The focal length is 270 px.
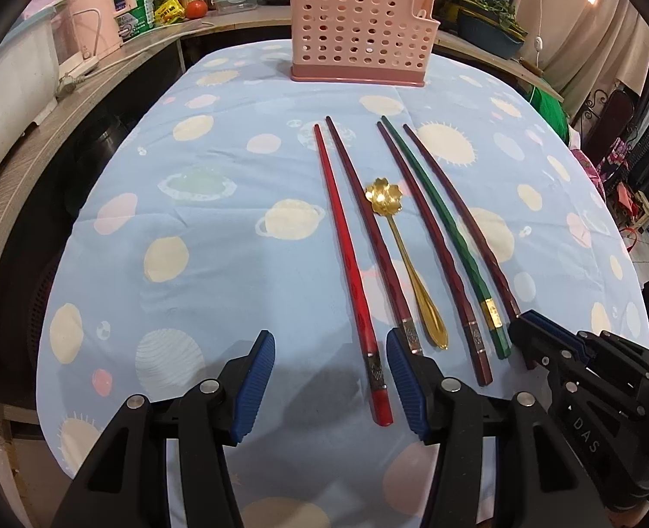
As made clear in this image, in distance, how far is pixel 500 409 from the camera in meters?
0.064

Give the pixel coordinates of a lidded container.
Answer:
(236, 3)

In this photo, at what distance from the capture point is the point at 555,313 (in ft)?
0.478

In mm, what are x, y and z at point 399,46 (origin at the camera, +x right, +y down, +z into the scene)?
(91, -270, 238)

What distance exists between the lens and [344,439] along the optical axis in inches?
4.42

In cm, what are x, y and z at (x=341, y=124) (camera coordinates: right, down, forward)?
(1.6, -13.1, 22.6)

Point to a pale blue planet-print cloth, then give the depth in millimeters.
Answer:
(225,225), 167 millimeters

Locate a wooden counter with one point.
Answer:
(112, 71)

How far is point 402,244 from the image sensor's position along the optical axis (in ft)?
0.546

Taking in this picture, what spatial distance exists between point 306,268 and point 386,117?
0.611 feet

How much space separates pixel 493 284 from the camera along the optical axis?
0.156m

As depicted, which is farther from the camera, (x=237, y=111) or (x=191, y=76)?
(x=191, y=76)

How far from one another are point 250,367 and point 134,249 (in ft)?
0.452

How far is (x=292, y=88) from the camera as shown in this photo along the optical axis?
0.866 ft

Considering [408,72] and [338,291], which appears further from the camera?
[408,72]

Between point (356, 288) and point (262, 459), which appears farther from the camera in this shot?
point (356, 288)

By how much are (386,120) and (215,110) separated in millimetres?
184

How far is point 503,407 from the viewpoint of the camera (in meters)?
0.064

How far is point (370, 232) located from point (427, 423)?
12.4 cm

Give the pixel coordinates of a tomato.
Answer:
[195, 9]

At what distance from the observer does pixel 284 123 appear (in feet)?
0.736
